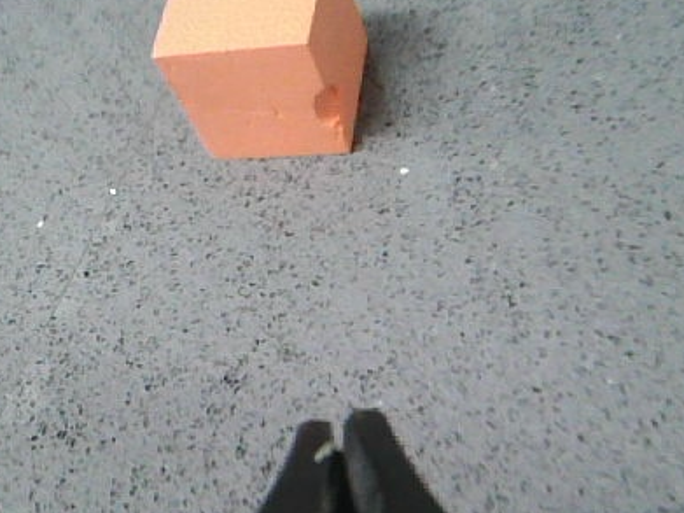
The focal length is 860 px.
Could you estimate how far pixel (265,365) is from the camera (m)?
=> roughly 0.299 m
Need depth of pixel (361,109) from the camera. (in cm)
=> roughly 34.8 cm
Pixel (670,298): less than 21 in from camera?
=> yes
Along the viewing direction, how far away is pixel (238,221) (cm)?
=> roughly 33.4 cm
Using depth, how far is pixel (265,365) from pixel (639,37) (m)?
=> roughly 0.188 m
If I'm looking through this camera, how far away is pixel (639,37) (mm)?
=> roughly 331 mm
